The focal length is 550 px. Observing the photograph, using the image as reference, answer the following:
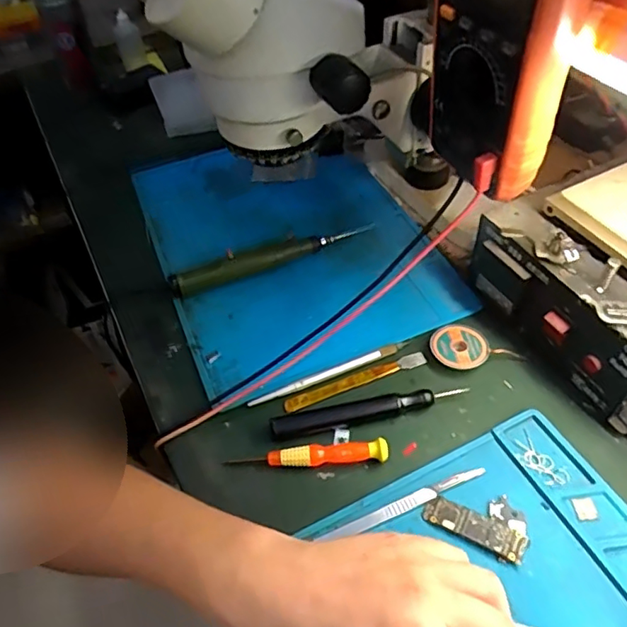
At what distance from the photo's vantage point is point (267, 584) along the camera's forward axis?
10.97 inches

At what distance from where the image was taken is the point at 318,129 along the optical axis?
42.2 cm

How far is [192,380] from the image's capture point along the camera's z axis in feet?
1.478

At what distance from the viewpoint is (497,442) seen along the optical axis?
1.294ft

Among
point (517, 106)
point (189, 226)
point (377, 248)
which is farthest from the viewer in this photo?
point (189, 226)

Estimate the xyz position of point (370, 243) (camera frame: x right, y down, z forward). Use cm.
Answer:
(5.6, -6.9, 53.6)

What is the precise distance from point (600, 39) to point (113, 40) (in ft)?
2.457

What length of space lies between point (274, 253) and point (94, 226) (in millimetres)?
451

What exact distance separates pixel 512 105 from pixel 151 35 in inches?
25.33

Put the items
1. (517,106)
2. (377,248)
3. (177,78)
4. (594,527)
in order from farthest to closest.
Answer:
(177,78) > (377,248) > (594,527) > (517,106)

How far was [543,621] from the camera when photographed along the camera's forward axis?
31.7 cm

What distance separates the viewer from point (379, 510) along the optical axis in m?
0.366

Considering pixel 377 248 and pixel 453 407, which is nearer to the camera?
pixel 453 407

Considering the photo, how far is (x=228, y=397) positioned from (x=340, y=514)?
119 millimetres

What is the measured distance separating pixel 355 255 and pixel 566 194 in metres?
0.195

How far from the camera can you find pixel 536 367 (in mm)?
438

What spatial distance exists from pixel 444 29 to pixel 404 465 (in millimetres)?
285

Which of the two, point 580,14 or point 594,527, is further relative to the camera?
point 594,527

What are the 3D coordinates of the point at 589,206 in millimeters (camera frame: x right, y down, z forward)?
(206, -80, 408)

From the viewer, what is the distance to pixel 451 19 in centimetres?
31.6

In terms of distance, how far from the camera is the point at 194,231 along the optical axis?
61.8cm

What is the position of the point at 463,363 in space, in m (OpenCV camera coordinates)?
(0.119, 0.040, 0.433)

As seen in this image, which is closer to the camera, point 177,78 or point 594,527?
point 594,527
